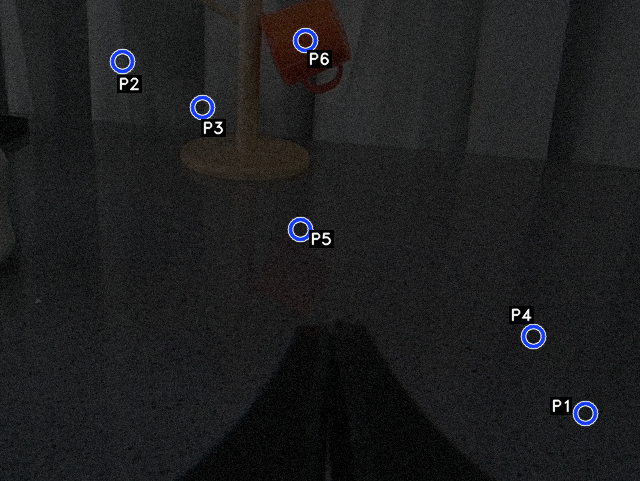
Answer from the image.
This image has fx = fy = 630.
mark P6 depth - 22.6 in.
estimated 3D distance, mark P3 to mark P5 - 13.4 in.
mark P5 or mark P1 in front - Mark P1.
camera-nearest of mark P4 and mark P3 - Mark P4.
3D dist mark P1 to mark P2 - 24.7 in.
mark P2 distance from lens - 29.0 in.
